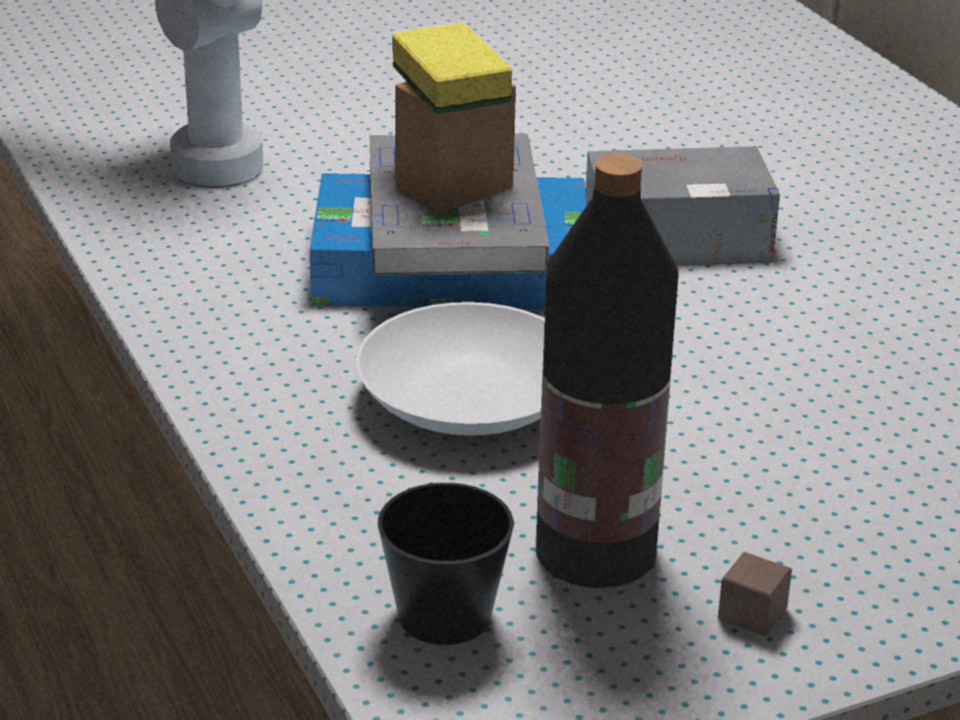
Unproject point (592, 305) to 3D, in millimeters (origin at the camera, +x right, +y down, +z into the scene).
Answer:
(73, -35, 1321)

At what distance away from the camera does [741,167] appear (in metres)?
1.848

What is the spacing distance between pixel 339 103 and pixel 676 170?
43.2cm

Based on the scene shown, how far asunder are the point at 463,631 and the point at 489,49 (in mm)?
556

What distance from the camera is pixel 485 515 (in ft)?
4.605

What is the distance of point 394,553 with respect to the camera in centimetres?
134.6

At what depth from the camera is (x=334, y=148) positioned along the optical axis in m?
2.024

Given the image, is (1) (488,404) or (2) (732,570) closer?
(2) (732,570)

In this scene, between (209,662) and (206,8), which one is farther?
(209,662)

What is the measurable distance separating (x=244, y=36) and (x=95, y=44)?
16.2cm

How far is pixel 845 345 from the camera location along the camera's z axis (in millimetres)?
1724

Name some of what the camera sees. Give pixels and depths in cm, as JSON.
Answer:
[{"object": "cube", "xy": [754, 593], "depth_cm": 138.5}]

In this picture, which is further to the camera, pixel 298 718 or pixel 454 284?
pixel 298 718

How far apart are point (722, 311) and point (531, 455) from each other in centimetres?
28.0

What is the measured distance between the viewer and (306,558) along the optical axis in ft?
4.802

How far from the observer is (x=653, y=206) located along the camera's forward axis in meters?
1.800

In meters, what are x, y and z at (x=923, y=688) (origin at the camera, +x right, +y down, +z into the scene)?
(0.296, 0.219, 1.362)

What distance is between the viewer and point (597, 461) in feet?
4.538
